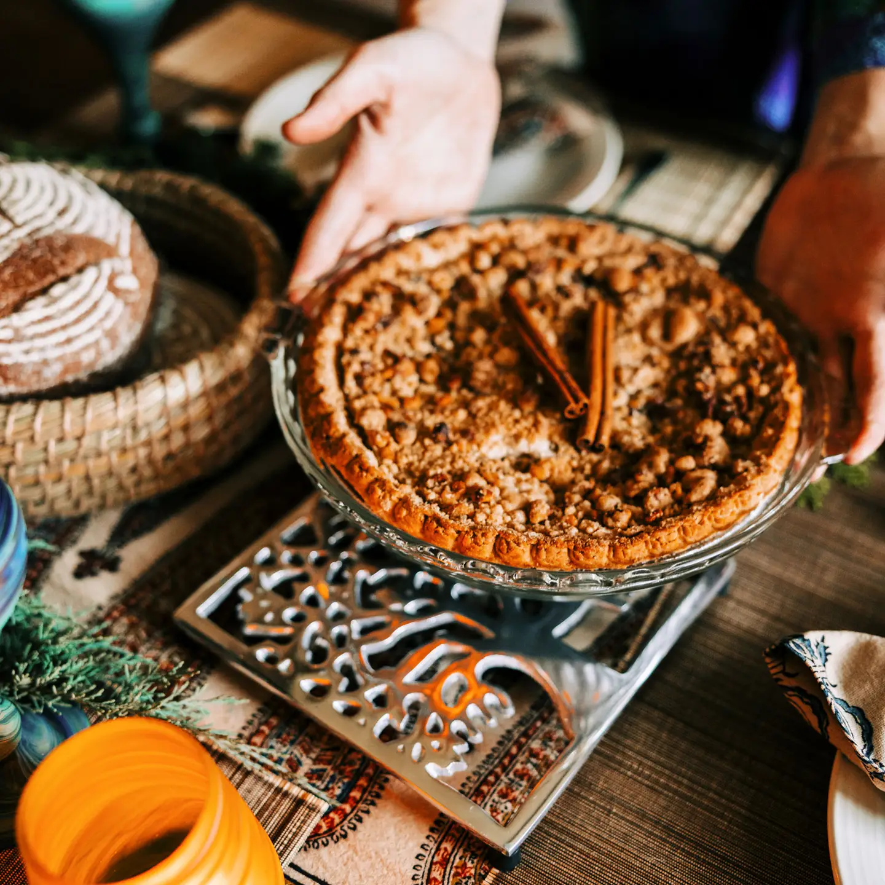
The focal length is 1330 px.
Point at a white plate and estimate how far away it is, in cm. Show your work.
Position in the image: (508, 170)
Endpoints: (245, 120), (619, 167)
Size in pixels = sqrt((619 - 245)^2 + (167 - 120)^2) = 377 px
Real size: about 24.1 cm
Depth = focal length * real size / size in pixels = 1330 * 24.1 / 377 = 85.0 cm
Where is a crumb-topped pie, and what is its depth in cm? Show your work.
Position in the image: (507, 422)
Endpoints: (298, 369), (798, 422)
Size in pixels = sqrt((798 - 298)^2 + (422 - 369)^2) = 503 px
Real size: about 23.9 cm
Depth = focal length * real size / size in pixels = 1330 * 23.9 / 503 = 63.2 cm
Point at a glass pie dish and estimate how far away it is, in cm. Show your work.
Position in the image: (536, 575)
Endpoints: (279, 416), (828, 460)
Size in pixels = sqrt((828 - 279)^2 + (460 - 416)^2) = 551 px
Real size: about 24.1 cm
Depth = focal length * real size / size in pixels = 1330 * 24.1 / 551 = 58.2 cm
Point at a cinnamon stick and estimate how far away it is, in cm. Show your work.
Position in the image: (595, 374)
Endpoints: (589, 450), (600, 298)
Size in pixels = sqrt((600 - 589)^2 + (450 - 298)^2) = 152 px
Real size: about 7.3 cm
Depth = focal length * real size / size in pixels = 1330 * 7.3 / 152 = 63.9 cm
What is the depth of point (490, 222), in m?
0.710
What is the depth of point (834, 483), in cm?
69.5
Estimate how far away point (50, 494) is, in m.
0.633
